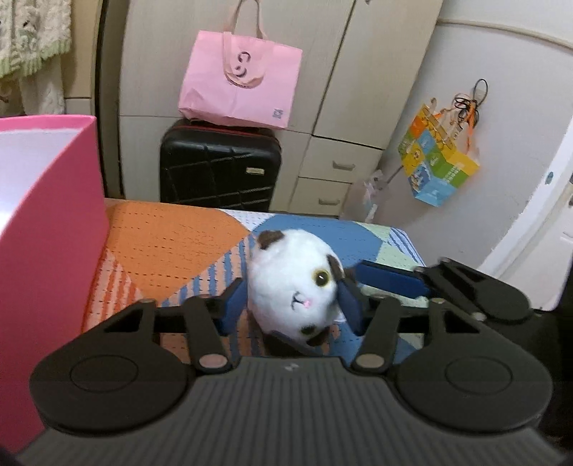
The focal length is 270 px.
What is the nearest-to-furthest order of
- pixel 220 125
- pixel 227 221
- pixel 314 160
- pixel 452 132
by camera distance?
pixel 227 221, pixel 452 132, pixel 220 125, pixel 314 160

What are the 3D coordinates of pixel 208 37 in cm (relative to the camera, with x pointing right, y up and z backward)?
(-23.1, 52.6, -60.4)

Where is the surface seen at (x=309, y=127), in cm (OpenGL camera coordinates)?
(7.4, 34.4, -93.9)

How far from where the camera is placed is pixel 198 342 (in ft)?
0.224

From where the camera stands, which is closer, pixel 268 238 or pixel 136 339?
pixel 136 339

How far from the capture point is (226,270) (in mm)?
222

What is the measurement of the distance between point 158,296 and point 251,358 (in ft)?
0.507

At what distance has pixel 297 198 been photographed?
115.8 centimetres

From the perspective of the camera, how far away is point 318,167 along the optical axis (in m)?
1.071

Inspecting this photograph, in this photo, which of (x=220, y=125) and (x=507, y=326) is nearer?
(x=507, y=326)

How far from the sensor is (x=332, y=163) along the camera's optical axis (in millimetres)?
1074

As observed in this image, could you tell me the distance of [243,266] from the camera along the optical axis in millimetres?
231

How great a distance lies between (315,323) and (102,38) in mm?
723

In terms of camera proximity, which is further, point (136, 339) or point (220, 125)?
point (220, 125)

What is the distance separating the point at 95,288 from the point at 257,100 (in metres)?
0.657

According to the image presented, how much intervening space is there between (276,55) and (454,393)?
81.0cm

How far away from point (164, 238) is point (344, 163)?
37.67 inches

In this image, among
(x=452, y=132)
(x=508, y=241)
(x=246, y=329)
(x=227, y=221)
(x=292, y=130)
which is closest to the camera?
(x=246, y=329)

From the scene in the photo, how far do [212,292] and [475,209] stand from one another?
717mm

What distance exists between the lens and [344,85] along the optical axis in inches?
33.43

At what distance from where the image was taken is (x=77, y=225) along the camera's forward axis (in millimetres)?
138

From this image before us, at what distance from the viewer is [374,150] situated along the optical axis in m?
1.068

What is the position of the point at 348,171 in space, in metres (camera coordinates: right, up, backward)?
(0.253, 0.215, -1.113)
